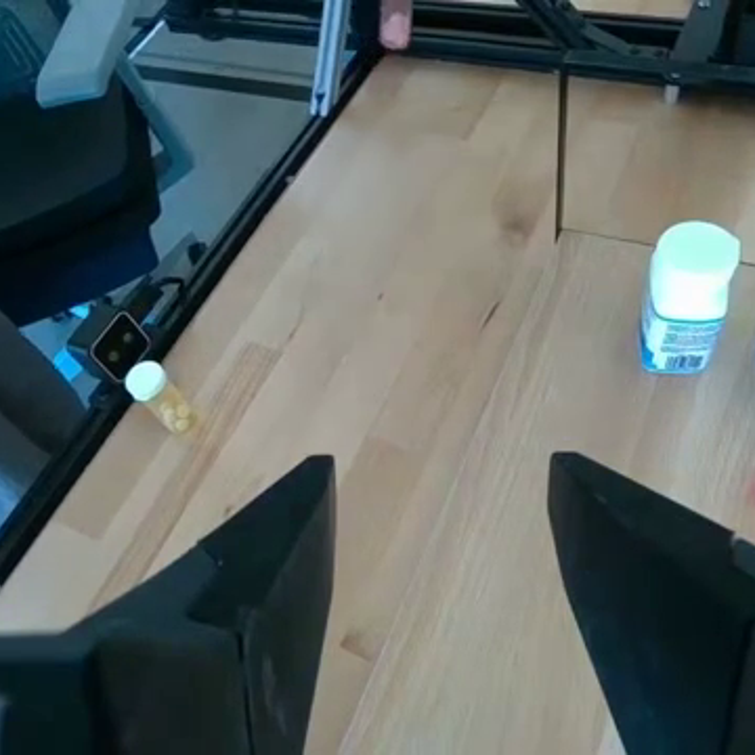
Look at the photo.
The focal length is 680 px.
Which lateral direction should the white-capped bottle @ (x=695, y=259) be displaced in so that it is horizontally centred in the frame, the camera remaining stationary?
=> left
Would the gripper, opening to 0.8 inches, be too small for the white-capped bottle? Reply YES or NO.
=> YES
